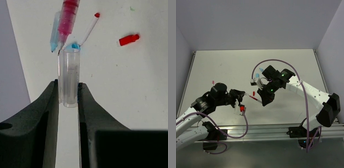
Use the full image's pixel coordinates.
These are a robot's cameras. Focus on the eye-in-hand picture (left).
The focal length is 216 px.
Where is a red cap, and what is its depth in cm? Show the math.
Location: (129, 39)
Endpoints: (119, 42), (139, 35)
Apparent size = sqrt((139 - 119)^2 + (42 - 35)^2) = 21 px
Real size ≈ 3.5 cm
Distance from the camera = focal length * real size / apparent size = 216 * 3.5 / 21 = 36.0 cm
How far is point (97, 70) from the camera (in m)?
0.431
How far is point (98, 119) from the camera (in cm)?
8.5
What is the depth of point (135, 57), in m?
0.355
